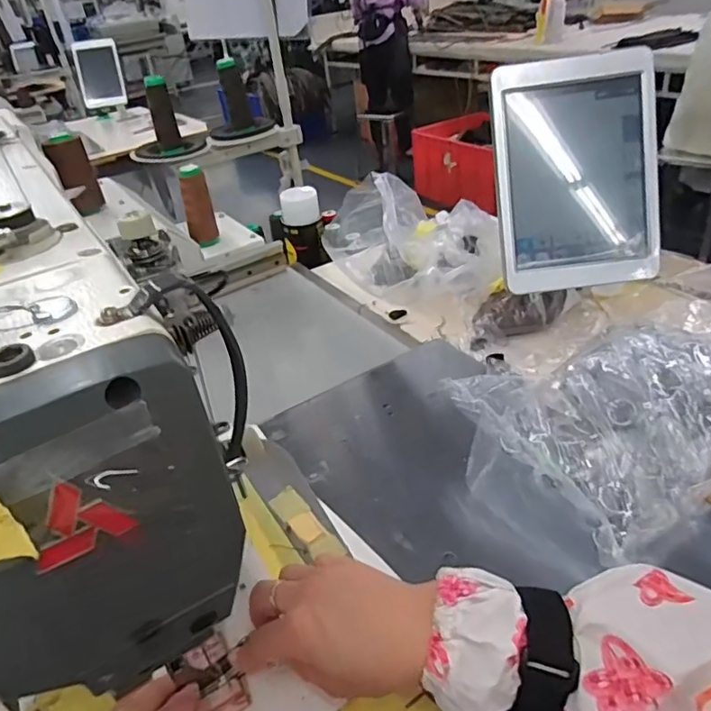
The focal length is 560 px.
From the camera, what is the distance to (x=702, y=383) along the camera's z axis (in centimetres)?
44.1

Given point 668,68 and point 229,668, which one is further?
point 668,68

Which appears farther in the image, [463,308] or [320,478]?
[463,308]

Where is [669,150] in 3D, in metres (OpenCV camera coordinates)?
(0.985, -0.641, 1.777)

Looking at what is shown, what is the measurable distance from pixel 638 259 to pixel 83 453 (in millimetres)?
501

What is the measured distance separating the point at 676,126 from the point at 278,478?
180.7 cm

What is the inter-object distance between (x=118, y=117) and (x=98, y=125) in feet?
0.284

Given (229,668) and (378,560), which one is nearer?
(229,668)

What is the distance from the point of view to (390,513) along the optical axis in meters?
0.447

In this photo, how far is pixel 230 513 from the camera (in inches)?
9.18

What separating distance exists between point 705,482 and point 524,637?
223 mm

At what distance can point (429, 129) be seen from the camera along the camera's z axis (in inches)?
98.34

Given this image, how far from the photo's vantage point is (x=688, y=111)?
66.29 inches

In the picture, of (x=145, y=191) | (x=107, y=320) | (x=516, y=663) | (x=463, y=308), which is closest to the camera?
(x=107, y=320)

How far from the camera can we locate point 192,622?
253 millimetres

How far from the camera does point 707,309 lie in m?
0.565

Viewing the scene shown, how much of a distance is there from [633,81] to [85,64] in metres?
1.940

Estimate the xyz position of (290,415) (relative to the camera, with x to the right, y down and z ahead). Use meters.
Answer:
(-0.064, 0.060, 0.552)

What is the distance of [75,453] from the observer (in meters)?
0.191

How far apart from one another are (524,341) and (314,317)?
9.89 inches

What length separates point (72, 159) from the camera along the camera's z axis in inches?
30.17

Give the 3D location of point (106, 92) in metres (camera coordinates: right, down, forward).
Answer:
(-0.877, -0.927, 1.947)

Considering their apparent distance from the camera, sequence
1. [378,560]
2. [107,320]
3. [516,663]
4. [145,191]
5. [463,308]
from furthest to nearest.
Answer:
1. [145,191]
2. [463,308]
3. [378,560]
4. [516,663]
5. [107,320]
